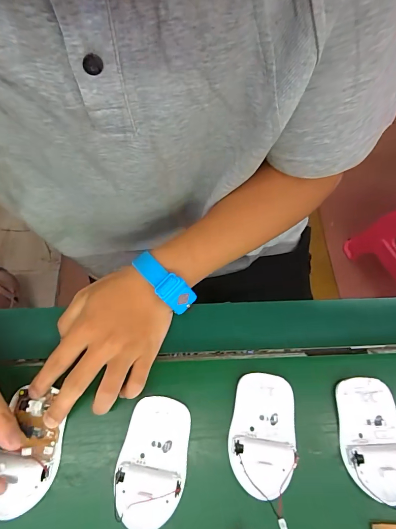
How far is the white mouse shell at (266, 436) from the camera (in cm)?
28.4
